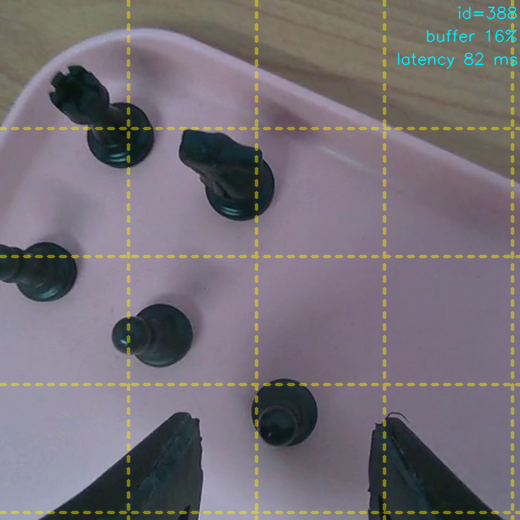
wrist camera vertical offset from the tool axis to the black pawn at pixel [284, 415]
up: 0.7 cm
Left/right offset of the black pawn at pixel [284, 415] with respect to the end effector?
left: 0.1 cm
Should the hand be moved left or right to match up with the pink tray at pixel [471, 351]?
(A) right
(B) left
A
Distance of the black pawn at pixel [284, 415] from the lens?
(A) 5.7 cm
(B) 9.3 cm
B
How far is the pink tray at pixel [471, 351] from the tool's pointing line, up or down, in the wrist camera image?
up: 0.8 cm
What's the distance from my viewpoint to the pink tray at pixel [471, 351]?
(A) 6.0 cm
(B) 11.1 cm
B
